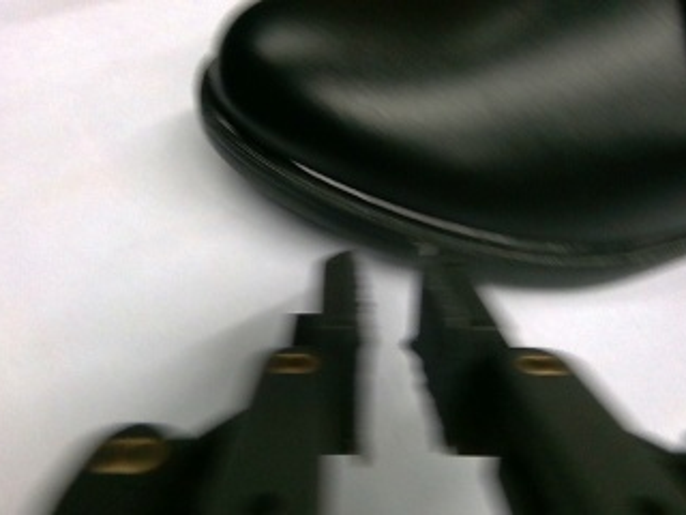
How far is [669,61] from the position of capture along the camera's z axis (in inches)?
5.30

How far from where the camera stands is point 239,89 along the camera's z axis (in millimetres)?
141

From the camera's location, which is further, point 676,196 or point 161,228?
point 161,228

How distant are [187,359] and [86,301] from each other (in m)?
0.040

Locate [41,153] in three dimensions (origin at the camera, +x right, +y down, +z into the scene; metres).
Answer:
(-0.116, -0.040, 0.179)

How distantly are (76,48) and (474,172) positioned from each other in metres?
0.187

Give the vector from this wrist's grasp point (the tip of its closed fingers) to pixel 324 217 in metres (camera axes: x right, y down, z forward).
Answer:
(-0.016, -0.020, 0.029)

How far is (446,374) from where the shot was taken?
0.078m

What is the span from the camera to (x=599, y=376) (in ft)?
0.481

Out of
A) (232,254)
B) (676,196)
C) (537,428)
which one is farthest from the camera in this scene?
(232,254)

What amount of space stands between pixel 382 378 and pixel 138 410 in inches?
2.89

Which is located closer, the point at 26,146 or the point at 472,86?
the point at 472,86

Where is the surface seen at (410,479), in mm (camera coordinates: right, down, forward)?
(19, 63, 132)

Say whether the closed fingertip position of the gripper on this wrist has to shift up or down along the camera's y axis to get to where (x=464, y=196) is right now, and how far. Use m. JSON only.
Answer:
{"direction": "up", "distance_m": 0.024}

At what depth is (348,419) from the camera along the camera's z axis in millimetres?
80

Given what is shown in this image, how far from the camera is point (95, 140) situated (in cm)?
18.3

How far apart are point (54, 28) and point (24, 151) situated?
7.2cm

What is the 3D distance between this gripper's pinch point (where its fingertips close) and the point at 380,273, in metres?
0.048

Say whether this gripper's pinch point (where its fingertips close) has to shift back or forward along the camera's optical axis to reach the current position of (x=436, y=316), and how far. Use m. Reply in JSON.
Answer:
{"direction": "back", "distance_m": 0.029}

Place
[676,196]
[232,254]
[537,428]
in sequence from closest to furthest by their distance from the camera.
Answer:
[537,428], [676,196], [232,254]

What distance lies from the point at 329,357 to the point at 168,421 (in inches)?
3.24

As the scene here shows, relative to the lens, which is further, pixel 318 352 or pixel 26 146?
pixel 26 146

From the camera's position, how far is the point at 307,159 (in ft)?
0.434

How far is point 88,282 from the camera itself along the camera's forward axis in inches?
6.13

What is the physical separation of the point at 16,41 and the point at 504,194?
22.0 centimetres

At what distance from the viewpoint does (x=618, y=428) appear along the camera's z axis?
0.184 ft

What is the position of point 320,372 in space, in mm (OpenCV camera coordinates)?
(-3, 17, 70)
